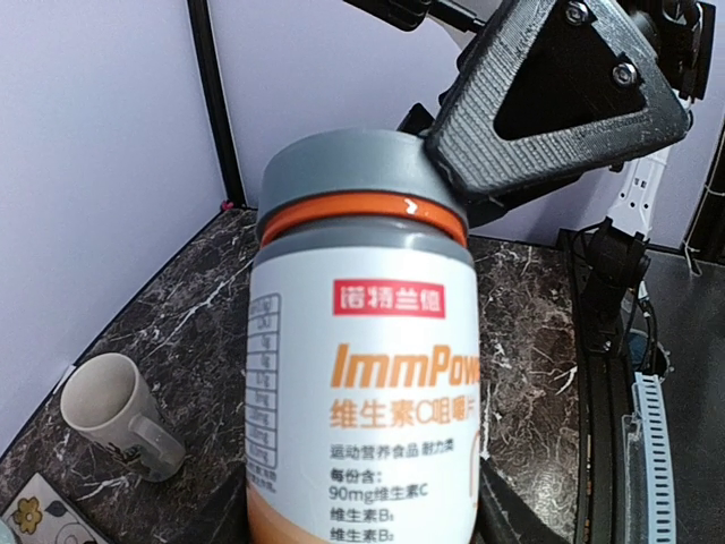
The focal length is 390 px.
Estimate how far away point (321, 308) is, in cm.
6.6
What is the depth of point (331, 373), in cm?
6.3
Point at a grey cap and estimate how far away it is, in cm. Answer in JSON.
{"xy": [354, 159], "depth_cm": 7.3}
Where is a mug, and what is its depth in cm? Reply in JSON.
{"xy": [107, 401], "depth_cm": 34.1}
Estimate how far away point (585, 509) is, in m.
0.299
